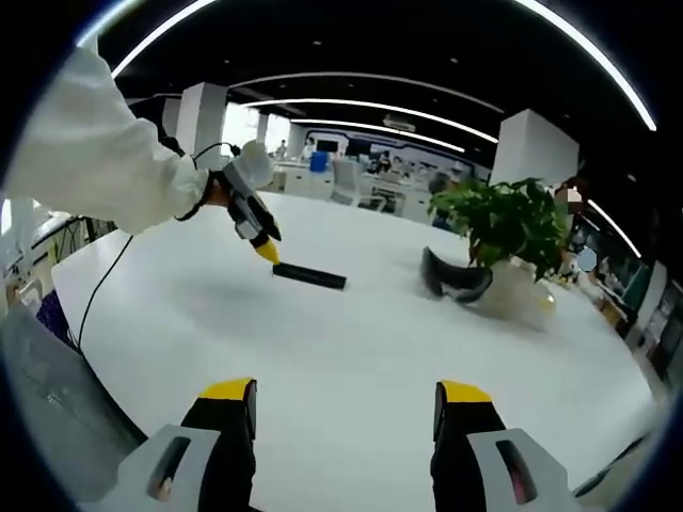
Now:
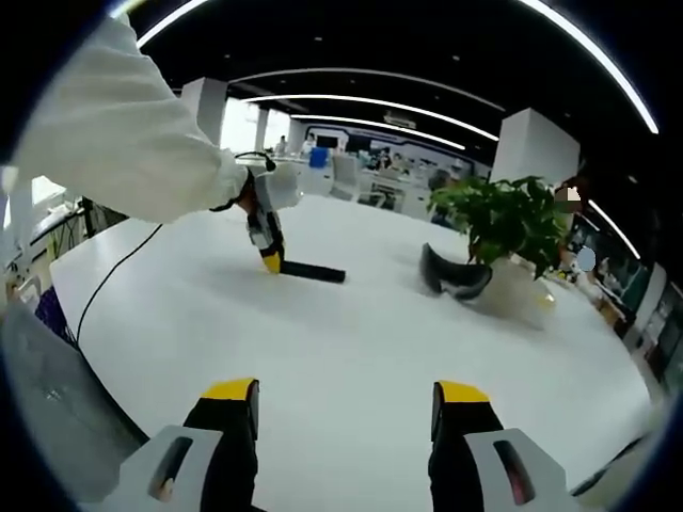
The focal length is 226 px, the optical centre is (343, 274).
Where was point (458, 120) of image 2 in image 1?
[457, 122]
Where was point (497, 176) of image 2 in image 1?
[497, 178]
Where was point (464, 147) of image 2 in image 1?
[464, 150]
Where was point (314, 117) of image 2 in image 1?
[313, 122]
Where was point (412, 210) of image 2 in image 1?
[413, 214]
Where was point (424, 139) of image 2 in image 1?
[423, 142]
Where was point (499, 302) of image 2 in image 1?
[500, 305]
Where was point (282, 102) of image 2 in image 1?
[281, 107]
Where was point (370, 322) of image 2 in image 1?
[371, 326]
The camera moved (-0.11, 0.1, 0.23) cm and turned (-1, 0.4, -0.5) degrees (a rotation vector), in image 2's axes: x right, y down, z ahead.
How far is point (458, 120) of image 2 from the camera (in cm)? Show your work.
Match in image 1: (457, 122)
Lens distortion: too large to triangulate
Estimated depth ≈ 355.9 cm
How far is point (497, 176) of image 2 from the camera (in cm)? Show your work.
Match in image 1: (497, 178)
Lens distortion: too large to triangulate
Estimated depth ≈ 264.5 cm
